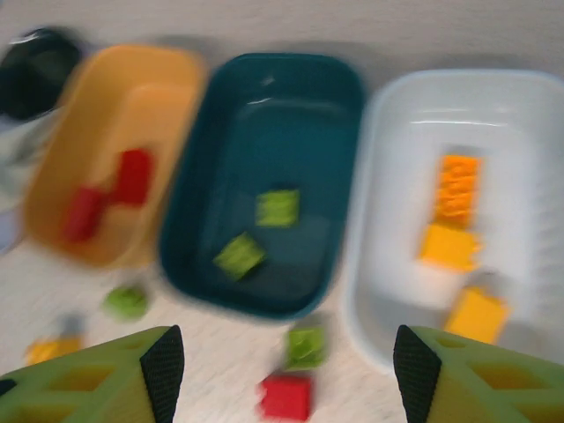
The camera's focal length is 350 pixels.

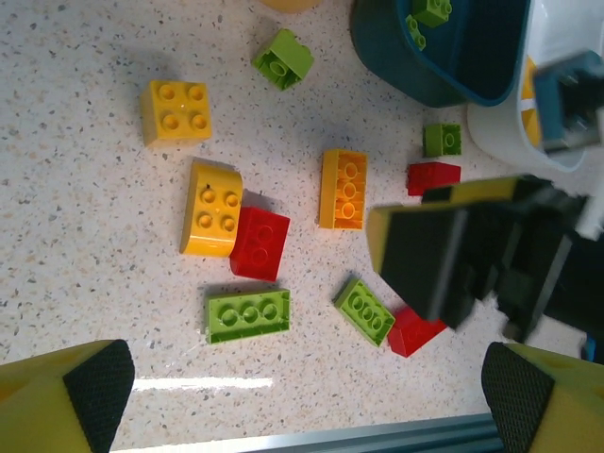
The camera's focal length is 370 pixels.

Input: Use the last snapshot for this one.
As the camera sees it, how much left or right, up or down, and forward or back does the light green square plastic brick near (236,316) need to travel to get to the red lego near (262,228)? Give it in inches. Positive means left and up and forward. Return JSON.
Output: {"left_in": -0.8, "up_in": 2.5, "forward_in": -0.2}
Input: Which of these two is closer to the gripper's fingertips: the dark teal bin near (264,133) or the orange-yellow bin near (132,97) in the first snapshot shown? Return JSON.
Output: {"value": "dark teal bin"}
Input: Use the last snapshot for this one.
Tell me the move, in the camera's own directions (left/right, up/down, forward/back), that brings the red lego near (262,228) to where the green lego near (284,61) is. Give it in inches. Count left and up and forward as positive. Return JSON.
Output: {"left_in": -0.6, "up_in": 4.5, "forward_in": -0.4}
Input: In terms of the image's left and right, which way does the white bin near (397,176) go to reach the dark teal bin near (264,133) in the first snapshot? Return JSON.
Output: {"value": "left"}
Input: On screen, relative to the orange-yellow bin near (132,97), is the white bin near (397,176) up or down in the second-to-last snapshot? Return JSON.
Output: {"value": "down"}
